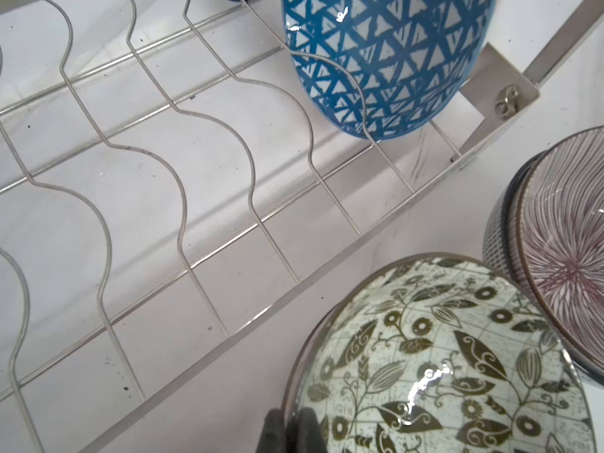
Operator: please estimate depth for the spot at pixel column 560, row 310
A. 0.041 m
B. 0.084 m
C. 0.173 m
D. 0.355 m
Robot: C. 0.173 m
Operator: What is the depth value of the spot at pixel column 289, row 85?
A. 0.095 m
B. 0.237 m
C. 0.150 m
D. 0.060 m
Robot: B. 0.237 m
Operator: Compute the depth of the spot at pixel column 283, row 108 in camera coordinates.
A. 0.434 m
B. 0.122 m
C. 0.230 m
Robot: C. 0.230 m
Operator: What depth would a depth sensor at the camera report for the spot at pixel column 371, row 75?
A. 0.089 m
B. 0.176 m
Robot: B. 0.176 m
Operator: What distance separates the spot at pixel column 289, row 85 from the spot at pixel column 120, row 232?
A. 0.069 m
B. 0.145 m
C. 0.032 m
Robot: B. 0.145 m
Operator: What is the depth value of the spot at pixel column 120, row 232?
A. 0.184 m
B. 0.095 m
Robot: A. 0.184 m
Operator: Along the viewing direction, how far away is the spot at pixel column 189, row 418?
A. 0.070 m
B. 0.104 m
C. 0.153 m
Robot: C. 0.153 m
